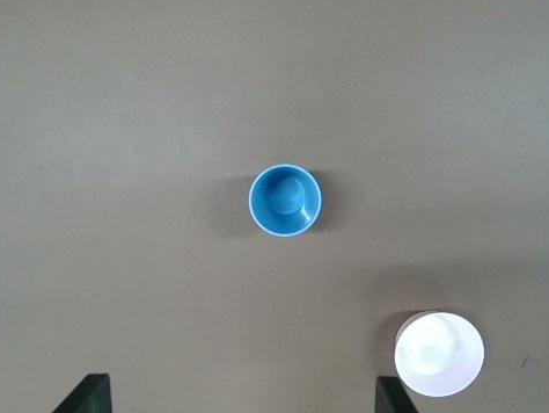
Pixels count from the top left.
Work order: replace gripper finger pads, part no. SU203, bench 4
What's the distance to the spot at (440, 352) from the camera position? (in cm) Roughly is fine. Answer: Around 62 cm
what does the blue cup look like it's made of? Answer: Probably glossy plastic or ceramic
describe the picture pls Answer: A top-down view of a blue cup and a white round container on a plain grey-beige surface, with two dark gripper fingers at the bottom edge.
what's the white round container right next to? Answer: It's next to one of the dark gripper fingers.
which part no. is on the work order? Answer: SU203
